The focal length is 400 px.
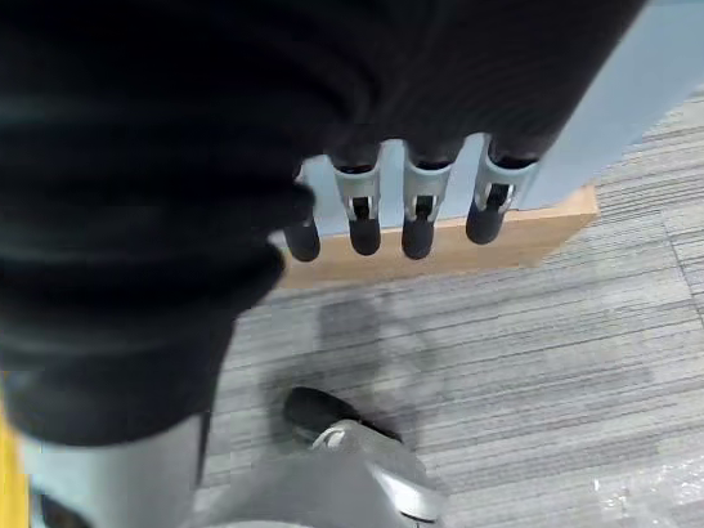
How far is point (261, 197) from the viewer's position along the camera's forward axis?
0.09 m

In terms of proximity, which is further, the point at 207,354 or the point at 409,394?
the point at 409,394

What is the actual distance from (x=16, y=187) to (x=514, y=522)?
0.64m

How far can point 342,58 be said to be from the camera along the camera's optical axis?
6.9 cm

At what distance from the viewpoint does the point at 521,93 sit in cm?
10.9

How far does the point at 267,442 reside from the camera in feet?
1.82

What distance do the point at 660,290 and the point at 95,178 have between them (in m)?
0.74

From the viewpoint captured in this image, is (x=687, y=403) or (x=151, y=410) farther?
(x=687, y=403)

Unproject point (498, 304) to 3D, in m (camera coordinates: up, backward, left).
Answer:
(-0.062, -0.614, -0.223)

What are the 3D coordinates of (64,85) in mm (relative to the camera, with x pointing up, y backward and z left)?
(25, -58, 40)

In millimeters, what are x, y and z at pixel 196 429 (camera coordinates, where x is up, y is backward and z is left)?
(-46, -110, 43)

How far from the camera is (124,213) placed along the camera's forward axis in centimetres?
7.6

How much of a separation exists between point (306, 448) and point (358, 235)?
1.430 feet

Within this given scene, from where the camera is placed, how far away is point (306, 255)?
0.21 meters

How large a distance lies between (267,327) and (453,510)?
362 mm

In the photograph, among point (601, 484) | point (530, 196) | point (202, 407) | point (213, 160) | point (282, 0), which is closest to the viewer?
point (282, 0)

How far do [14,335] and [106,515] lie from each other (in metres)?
0.06

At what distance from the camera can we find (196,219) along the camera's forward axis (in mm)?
82

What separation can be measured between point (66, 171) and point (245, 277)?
0.04m

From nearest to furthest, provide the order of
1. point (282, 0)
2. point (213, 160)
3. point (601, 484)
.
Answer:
point (282, 0) < point (213, 160) < point (601, 484)

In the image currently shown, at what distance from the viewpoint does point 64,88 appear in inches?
2.33

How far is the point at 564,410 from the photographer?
0.57 meters

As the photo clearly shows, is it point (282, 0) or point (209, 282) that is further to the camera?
point (209, 282)
